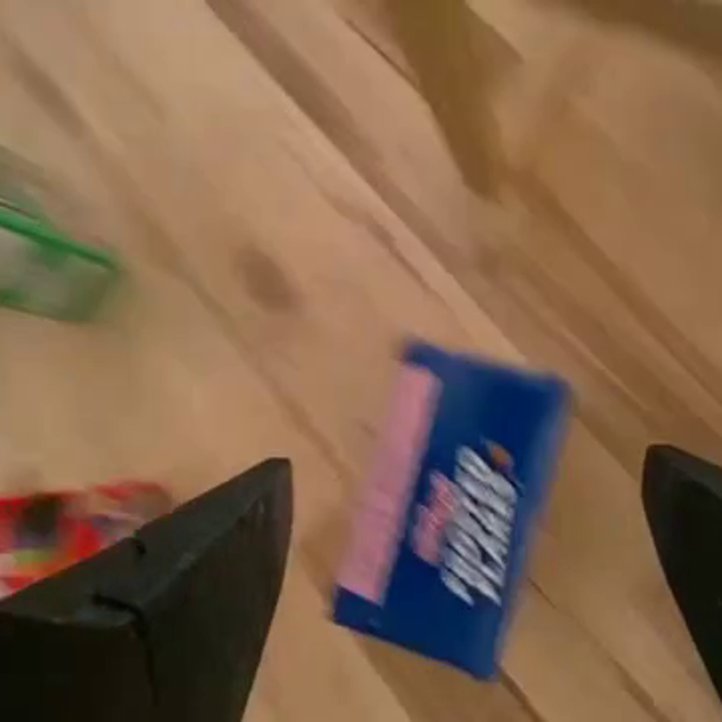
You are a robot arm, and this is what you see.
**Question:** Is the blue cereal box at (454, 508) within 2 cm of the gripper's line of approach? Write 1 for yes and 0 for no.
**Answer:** 0

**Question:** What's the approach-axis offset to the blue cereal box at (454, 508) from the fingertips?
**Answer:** 5.6 cm

